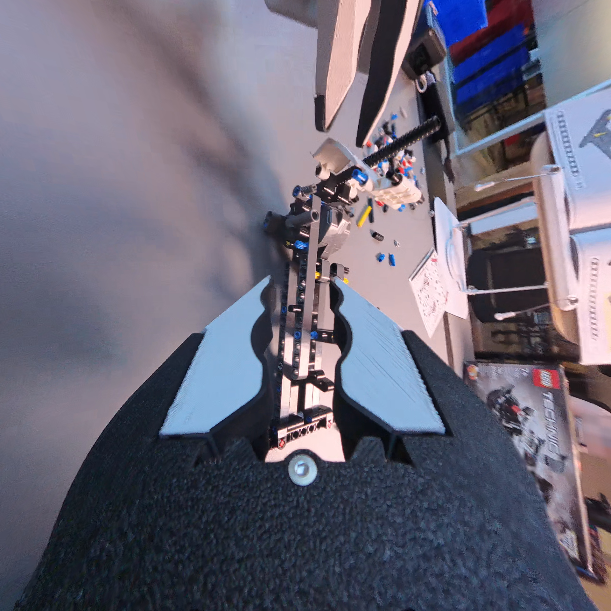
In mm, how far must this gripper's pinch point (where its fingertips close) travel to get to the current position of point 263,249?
60

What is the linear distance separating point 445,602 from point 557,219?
1.650 feet

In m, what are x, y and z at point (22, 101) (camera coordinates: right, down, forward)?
(-0.123, -0.089, 0.111)

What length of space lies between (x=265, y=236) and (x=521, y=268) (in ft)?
7.605

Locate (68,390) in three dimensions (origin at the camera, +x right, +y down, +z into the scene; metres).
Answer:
(-0.103, 0.037, 0.112)

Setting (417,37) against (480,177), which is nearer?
(417,37)

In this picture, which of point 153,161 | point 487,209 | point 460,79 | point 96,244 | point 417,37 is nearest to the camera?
point 96,244

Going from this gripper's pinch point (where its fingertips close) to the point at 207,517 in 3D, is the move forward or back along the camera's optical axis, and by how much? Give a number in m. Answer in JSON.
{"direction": "back", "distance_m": 0.107}

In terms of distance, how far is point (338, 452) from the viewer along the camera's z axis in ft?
0.751

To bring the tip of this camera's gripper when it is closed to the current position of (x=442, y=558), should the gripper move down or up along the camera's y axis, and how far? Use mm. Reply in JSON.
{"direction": "down", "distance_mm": 55}

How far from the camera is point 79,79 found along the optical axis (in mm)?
126

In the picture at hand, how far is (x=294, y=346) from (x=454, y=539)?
0.409 ft

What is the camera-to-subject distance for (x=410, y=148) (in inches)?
17.03

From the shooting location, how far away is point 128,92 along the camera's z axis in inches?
5.55

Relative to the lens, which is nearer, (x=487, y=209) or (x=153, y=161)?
(x=153, y=161)

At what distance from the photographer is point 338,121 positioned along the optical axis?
28.5cm

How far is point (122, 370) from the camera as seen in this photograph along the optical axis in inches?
4.95

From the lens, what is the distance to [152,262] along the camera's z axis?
14.1cm

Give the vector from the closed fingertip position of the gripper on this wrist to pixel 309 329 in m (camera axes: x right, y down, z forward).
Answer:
(0.002, 0.030, 0.010)

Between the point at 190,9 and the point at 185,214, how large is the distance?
5.73 inches

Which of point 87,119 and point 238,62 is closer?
point 87,119

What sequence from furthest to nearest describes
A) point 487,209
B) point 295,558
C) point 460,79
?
1. point 460,79
2. point 487,209
3. point 295,558

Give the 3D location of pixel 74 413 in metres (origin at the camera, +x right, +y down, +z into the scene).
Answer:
(-0.101, 0.047, 0.112)

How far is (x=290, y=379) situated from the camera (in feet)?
0.570

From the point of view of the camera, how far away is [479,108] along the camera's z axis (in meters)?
3.942

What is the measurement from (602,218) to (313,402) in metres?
0.477

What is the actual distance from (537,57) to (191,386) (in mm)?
5339
